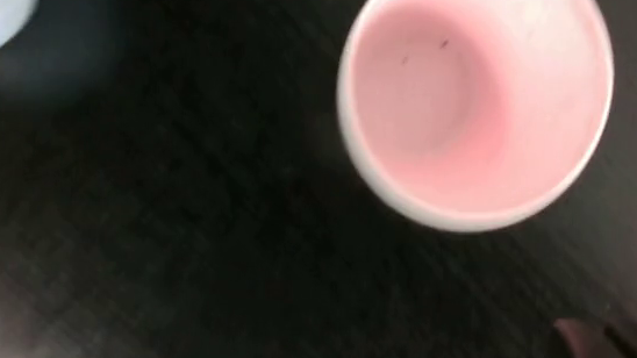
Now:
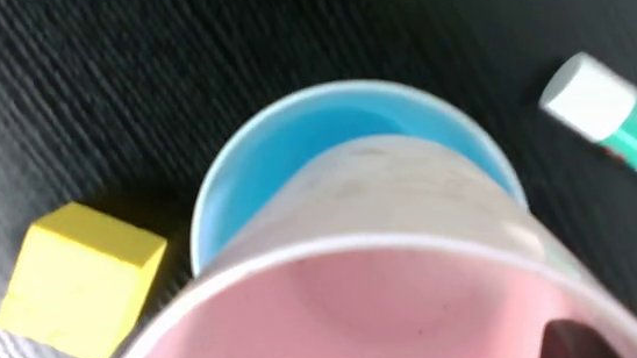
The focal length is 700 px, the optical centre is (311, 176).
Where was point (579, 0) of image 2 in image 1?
out of view
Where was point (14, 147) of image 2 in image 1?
out of view
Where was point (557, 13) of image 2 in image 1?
out of view
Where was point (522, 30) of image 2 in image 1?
out of view
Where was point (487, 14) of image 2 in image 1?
out of view
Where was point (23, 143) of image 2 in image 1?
out of view
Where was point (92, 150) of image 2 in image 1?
out of view
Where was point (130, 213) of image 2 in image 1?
out of view
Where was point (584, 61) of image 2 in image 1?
out of view
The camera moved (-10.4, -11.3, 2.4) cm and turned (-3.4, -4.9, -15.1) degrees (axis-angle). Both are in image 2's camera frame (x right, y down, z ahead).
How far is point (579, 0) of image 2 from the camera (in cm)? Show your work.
Same point in image 1: out of view, so can't triangulate
Depth ≈ 22.8 cm
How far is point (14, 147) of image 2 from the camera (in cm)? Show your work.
Same point in image 1: out of view, so can't triangulate
Depth ≈ 23.7 cm
